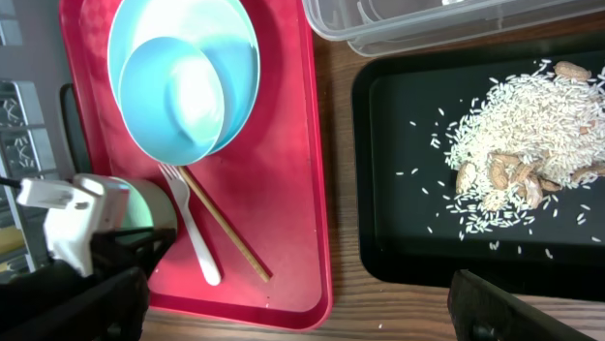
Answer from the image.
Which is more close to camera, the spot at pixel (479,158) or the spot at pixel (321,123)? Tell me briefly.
The spot at pixel (479,158), it seems.
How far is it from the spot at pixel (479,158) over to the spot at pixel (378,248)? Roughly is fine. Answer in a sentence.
They're about 12 centimeters apart.
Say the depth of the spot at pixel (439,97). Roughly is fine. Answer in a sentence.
It's about 26 centimeters away.
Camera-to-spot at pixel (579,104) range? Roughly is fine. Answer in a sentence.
The spot at pixel (579,104) sits about 23 centimeters away.
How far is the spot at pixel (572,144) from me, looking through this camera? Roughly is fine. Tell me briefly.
Depth: 24 centimeters.
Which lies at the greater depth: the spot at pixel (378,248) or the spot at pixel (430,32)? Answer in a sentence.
I think the spot at pixel (378,248).
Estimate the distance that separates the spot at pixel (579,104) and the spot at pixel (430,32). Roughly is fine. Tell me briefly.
About 12 centimeters.
